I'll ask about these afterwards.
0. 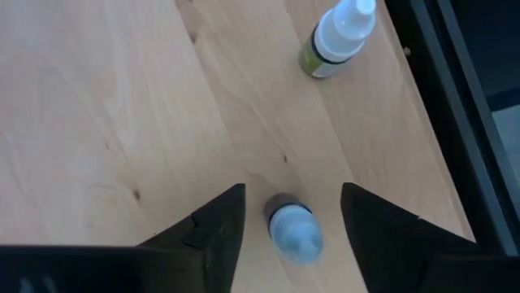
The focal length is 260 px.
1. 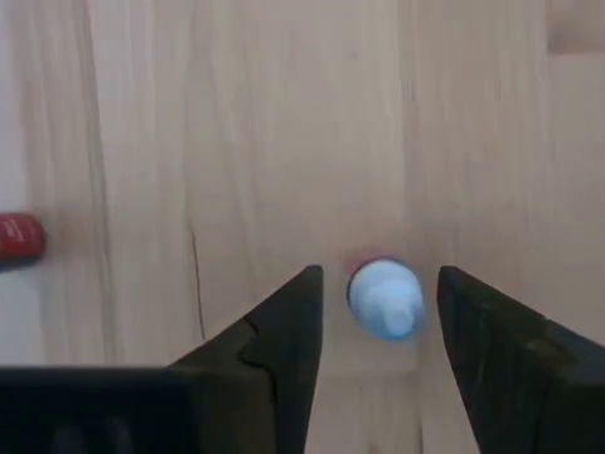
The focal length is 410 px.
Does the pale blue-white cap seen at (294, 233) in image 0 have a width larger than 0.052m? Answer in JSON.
{"value": false}
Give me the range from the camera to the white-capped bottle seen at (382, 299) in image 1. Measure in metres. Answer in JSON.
{"value_m": 0.102}
